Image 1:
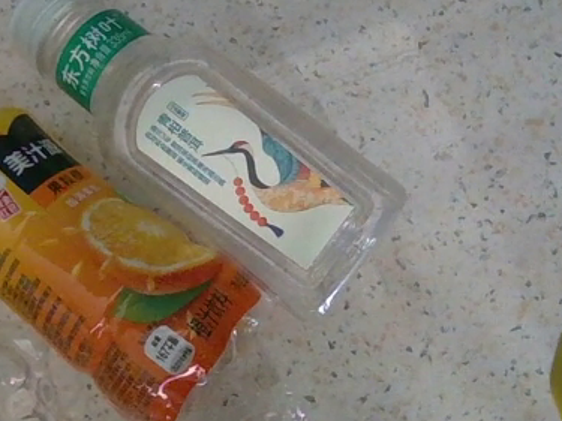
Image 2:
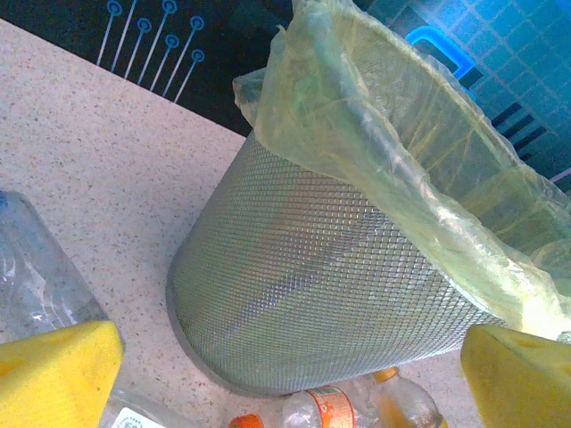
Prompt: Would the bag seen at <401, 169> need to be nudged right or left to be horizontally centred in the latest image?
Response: Left.

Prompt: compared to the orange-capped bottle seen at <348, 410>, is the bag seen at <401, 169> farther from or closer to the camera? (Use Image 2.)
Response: Closer.

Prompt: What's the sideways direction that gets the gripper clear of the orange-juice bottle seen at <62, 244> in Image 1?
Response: Right.

